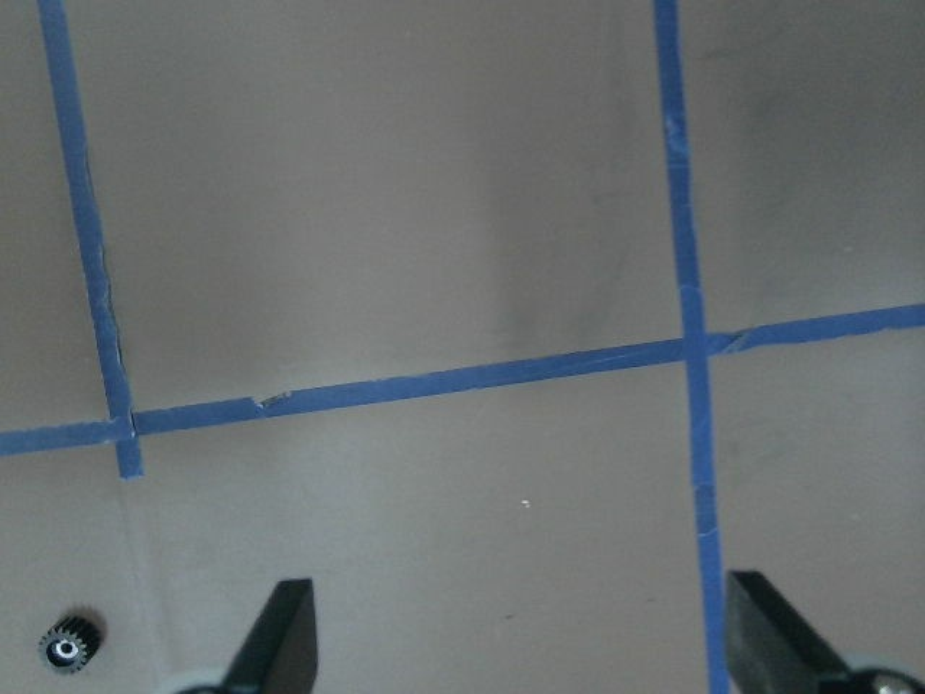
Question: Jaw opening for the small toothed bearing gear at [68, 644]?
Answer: around 24 millimeters

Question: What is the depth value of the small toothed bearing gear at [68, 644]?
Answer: around 329 millimeters

